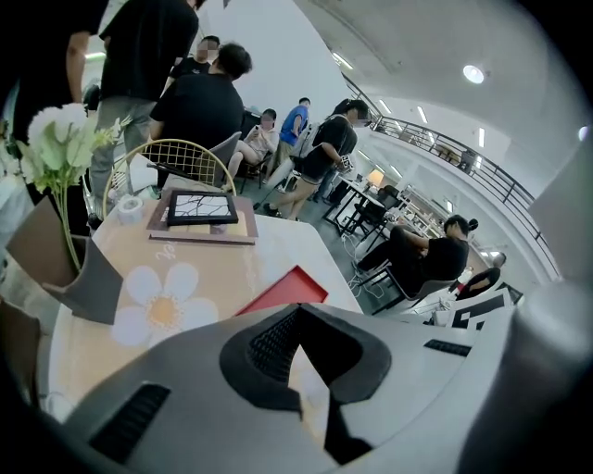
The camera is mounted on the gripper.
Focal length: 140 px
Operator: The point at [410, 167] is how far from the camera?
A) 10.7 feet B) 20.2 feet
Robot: A) 10.7 feet
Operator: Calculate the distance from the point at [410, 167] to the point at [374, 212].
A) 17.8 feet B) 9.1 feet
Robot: B) 9.1 feet
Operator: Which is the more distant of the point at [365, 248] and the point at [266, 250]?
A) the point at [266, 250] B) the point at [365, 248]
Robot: B) the point at [365, 248]
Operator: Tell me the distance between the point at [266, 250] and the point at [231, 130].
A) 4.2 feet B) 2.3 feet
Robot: B) 2.3 feet
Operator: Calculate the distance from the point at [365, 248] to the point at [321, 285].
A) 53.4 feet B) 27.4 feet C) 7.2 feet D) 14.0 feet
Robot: C) 7.2 feet
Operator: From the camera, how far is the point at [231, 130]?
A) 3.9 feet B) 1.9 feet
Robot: B) 1.9 feet
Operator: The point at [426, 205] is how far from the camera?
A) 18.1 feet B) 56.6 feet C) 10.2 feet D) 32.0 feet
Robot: C) 10.2 feet
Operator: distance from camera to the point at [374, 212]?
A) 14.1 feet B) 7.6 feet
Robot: B) 7.6 feet
